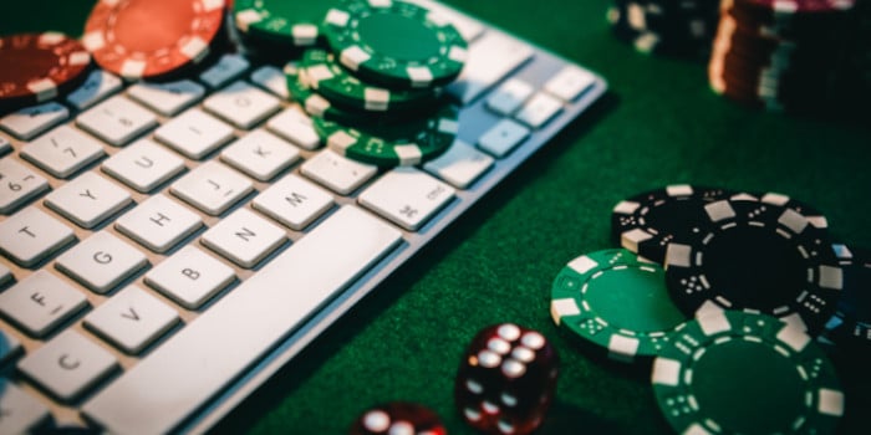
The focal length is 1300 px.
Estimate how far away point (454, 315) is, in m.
0.31
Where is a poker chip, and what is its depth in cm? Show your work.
Pixel: (755, 264)
Opposite edges: (667, 249), (841, 279)
Apparent size = √((841 - 667)² + (279 - 249)²) = 177 px
Physical size ≈ 4.2 cm
Distance from the camera = focal length × physical size / apparent size = 1300 × 4.2 / 177 = 30.8 cm
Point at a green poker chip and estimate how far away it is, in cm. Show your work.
Pixel: (393, 138)
Opposite edges: (325, 142), (456, 134)
Apparent size = √((456 - 325)² + (142 - 134)²) = 131 px
Physical size ≈ 3.4 cm
Distance from the camera = focal length × physical size / apparent size = 1300 × 3.4 / 131 = 33.7 cm
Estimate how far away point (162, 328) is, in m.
0.29
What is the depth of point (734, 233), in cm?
31.4
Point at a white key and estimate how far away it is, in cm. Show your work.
Pixel: (69, 366)
Opposite edges: (19, 369), (117, 361)
Apparent size = √((117 - 19)² + (369 - 361)²) = 98 px
Physical size ≈ 2.1 cm
Distance from the camera = focal length × physical size / apparent size = 1300 × 2.1 / 98 = 27.9 cm
